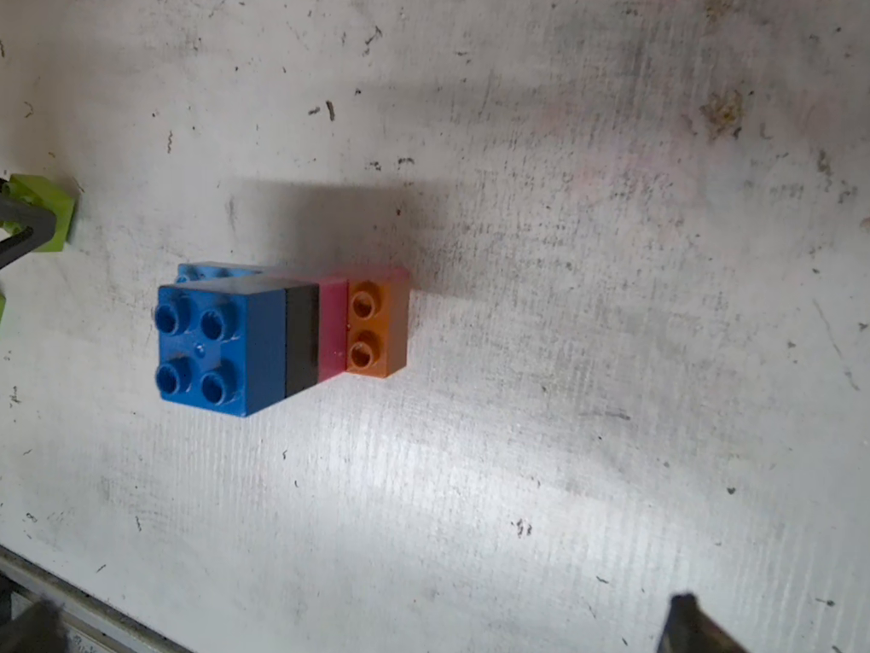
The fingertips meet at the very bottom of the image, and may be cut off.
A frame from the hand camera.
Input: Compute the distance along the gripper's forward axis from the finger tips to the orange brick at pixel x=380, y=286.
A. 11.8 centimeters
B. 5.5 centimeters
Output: A.
